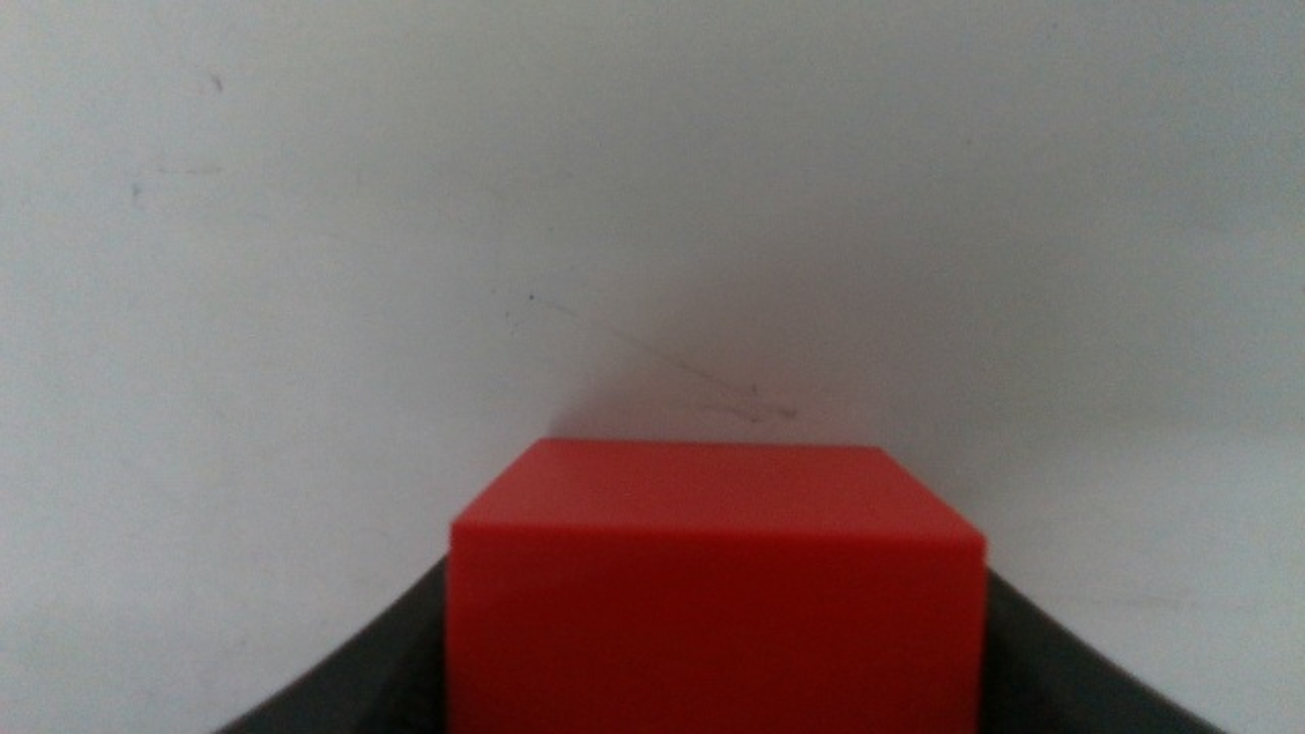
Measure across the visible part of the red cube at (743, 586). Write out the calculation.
True span ≈ 5.3 cm
Opposite edges: (447, 586), (985, 586)
Apparent span = 985 - 447 = 538 px
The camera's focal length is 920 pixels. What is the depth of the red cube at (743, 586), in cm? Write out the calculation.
Depth = focal length · true span / apparent span = 920 · 5.3 / 538 = 9.1 cm
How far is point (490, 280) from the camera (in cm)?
13.7
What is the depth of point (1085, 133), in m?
0.135
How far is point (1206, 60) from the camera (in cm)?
13.3
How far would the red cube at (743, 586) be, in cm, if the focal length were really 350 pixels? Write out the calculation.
Depth = focal length · true span / apparent span = 350 · 5.3 / 538 = 3.4 cm
